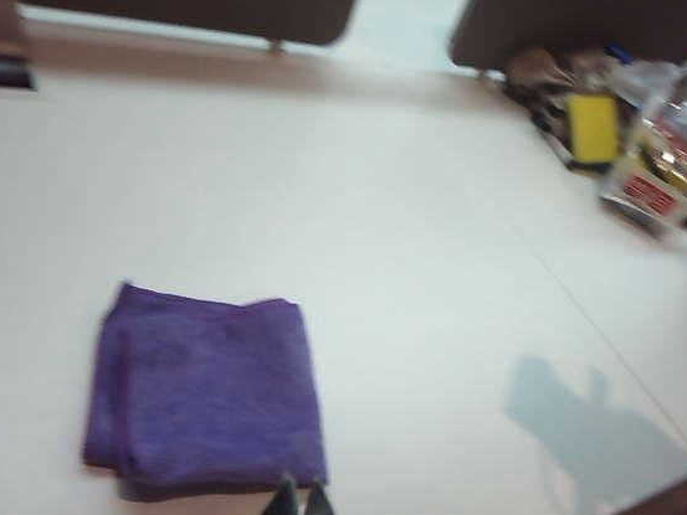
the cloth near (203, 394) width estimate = 15.4 cm
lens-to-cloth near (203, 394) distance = 40.4 cm
